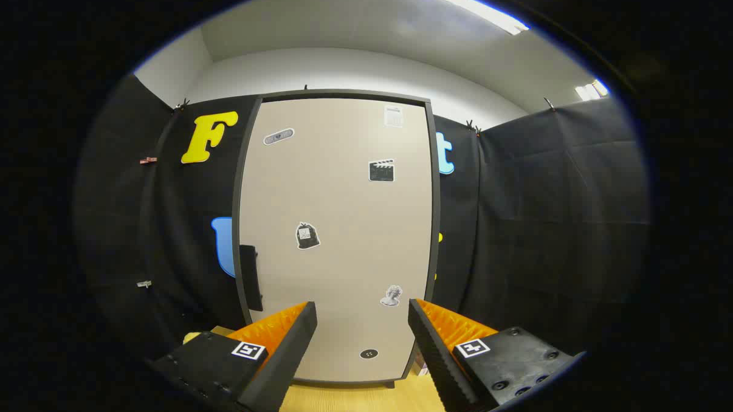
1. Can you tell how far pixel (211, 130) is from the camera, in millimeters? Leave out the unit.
717
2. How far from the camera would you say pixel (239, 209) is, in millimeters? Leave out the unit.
317
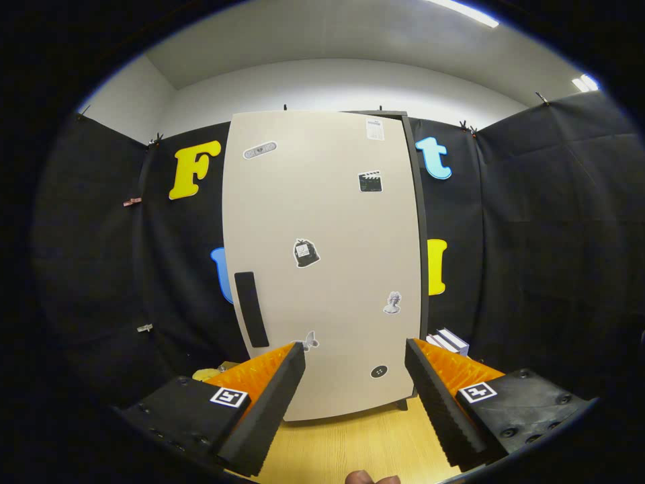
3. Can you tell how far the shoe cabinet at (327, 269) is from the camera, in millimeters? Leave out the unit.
335
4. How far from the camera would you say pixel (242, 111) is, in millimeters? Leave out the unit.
883
